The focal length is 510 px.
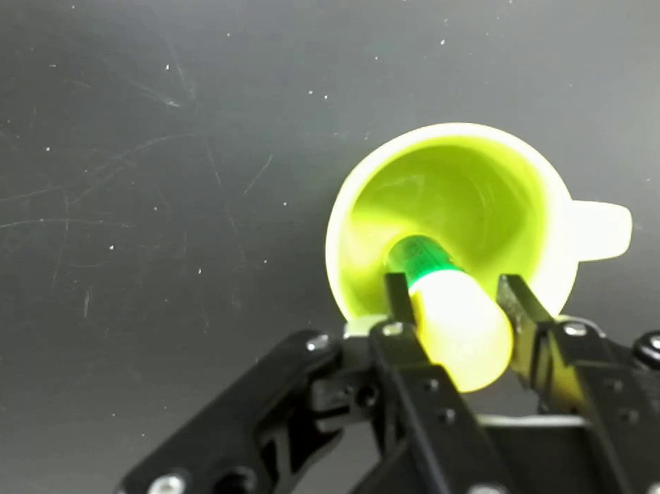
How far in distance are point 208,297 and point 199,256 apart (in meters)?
0.023

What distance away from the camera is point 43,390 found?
0.286m

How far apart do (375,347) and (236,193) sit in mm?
167

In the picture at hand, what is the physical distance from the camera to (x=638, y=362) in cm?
11.5

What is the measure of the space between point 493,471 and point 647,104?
0.833 feet

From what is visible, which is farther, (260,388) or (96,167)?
(96,167)

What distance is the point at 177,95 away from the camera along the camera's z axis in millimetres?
260

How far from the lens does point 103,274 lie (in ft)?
0.904

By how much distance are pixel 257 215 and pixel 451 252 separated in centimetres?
10.2

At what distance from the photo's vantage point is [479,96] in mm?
257

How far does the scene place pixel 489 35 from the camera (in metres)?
0.252

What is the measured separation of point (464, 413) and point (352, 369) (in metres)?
0.035

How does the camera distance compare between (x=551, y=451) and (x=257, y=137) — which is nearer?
(x=551, y=451)

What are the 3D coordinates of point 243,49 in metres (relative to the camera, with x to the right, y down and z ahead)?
(-0.042, -0.097, 0.256)

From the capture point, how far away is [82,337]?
0.281 metres

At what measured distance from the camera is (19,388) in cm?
28.7

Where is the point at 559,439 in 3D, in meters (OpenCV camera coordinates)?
(0.041, 0.035, 0.089)

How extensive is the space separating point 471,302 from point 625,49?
0.186 m

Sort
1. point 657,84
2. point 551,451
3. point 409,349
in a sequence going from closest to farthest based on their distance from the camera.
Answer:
point 551,451, point 409,349, point 657,84

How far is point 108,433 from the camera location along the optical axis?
0.951 feet

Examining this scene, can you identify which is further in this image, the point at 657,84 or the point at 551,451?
the point at 657,84

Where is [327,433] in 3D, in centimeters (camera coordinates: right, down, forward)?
(-0.1, 4.4, 12.0)

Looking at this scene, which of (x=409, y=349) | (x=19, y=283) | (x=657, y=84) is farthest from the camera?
(x=19, y=283)
